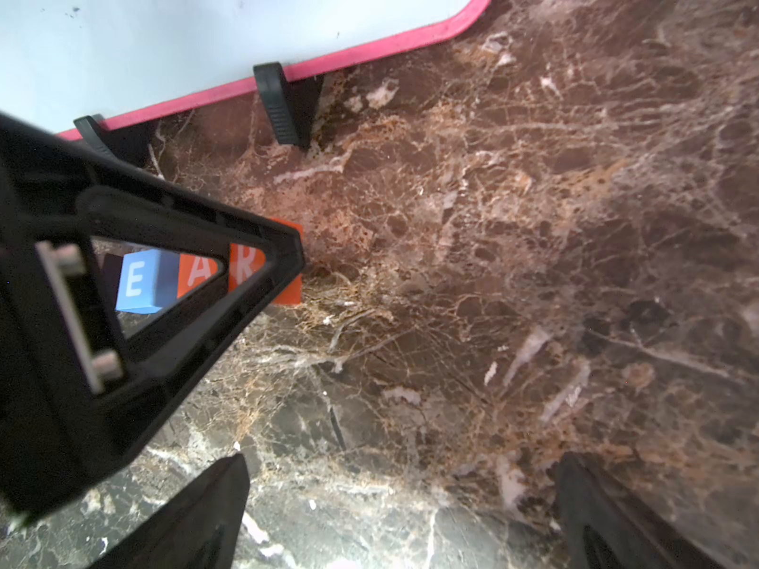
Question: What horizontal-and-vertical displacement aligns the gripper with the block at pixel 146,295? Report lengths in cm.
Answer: 13cm to the left and 1cm up, roughly.

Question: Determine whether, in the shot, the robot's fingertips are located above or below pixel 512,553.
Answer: In the shot, the robot's fingertips are above pixel 512,553.

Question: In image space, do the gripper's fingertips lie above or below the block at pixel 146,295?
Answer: The gripper's fingertips appear below the block at pixel 146,295 in the frame.

